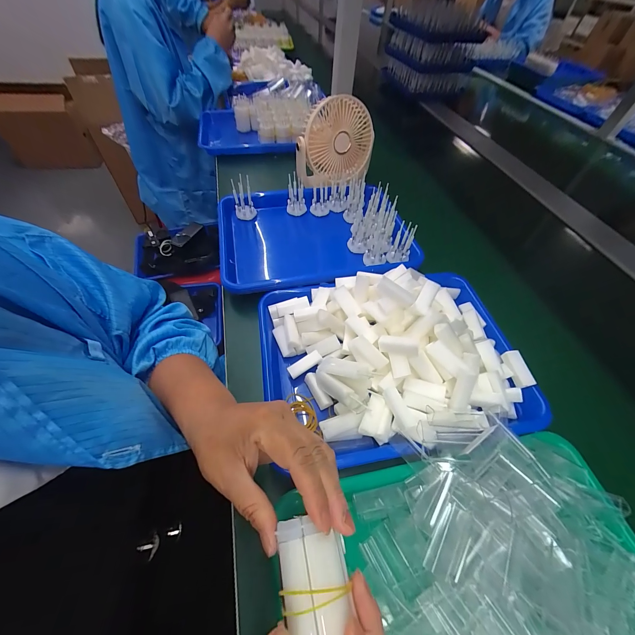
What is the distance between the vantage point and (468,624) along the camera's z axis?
20.8 cm

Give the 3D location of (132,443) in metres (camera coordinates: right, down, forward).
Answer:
(-0.129, 0.088, 0.193)

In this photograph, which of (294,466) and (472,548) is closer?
(294,466)

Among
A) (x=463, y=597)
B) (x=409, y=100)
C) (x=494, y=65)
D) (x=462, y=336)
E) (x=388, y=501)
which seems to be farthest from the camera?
(x=494, y=65)

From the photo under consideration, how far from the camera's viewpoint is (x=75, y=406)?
0.174 meters

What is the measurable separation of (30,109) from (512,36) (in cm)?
262.1

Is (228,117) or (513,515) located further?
(228,117)

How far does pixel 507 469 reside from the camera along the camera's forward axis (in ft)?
0.843

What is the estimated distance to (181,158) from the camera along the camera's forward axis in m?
0.965

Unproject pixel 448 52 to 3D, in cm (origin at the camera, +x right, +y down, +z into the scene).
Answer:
(44.3, -89.8, 94.0)

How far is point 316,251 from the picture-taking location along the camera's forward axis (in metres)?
0.587

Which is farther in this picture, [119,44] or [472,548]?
[119,44]

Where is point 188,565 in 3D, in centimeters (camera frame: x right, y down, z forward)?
(-11.2, 21.6, 24.1)

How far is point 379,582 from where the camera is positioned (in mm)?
240

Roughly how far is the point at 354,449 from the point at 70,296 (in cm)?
29.6

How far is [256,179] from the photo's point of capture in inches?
28.08

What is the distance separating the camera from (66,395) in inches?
6.80

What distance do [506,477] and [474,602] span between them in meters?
0.098

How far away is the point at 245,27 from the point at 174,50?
669 mm

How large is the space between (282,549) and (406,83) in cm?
140.0

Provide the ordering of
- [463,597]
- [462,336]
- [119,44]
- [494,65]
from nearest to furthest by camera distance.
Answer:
[463,597] < [462,336] < [119,44] < [494,65]

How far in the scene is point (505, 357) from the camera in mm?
362

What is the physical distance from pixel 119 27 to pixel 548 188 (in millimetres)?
1420
